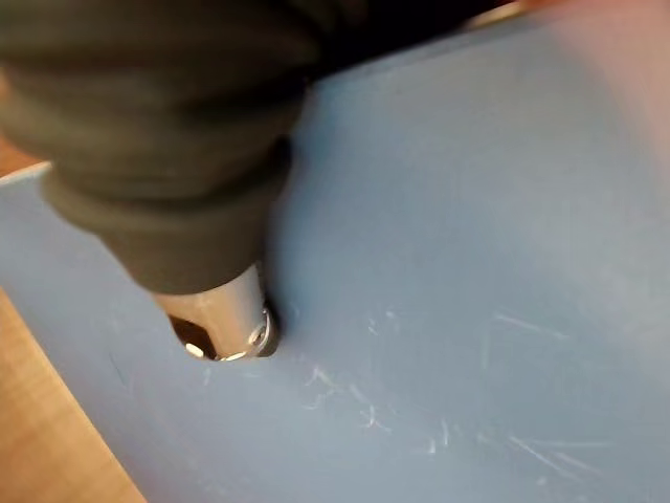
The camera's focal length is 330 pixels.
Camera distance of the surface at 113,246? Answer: 6.9 cm
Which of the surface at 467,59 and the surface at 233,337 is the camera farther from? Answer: the surface at 233,337
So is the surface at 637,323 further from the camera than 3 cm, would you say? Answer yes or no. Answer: yes
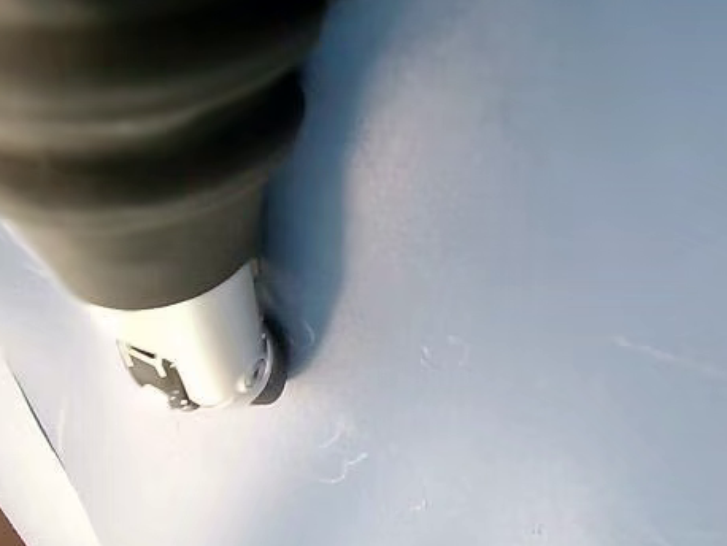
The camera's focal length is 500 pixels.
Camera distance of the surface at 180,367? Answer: 9.1 cm
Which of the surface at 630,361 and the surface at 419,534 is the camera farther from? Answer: the surface at 419,534
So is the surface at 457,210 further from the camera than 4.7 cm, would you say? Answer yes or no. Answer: yes
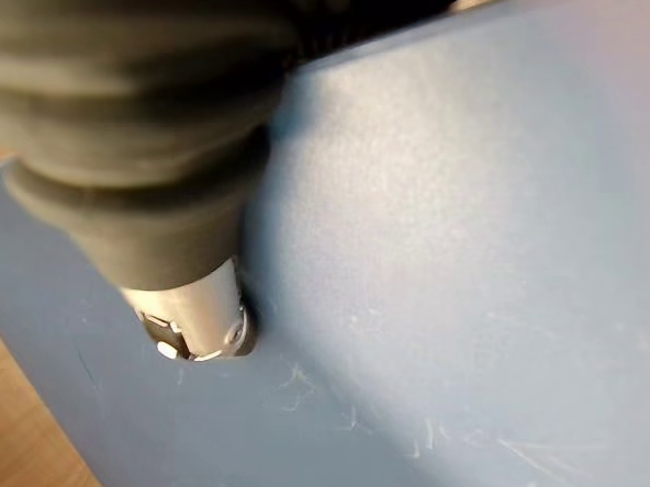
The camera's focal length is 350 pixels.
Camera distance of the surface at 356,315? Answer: 8.3 cm
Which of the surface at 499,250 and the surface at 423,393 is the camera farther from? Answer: the surface at 423,393
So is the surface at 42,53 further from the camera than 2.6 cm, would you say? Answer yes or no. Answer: yes
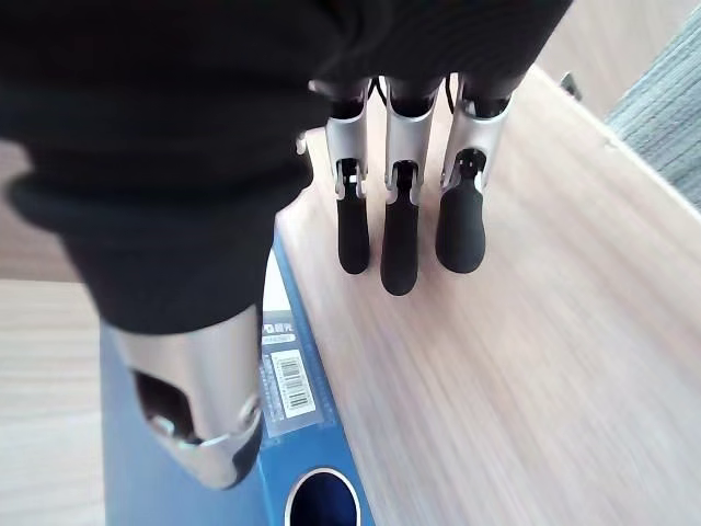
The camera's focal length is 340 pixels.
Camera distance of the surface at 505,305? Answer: 10.5 cm
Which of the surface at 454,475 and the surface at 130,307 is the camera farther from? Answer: the surface at 454,475
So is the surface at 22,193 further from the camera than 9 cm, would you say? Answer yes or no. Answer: no
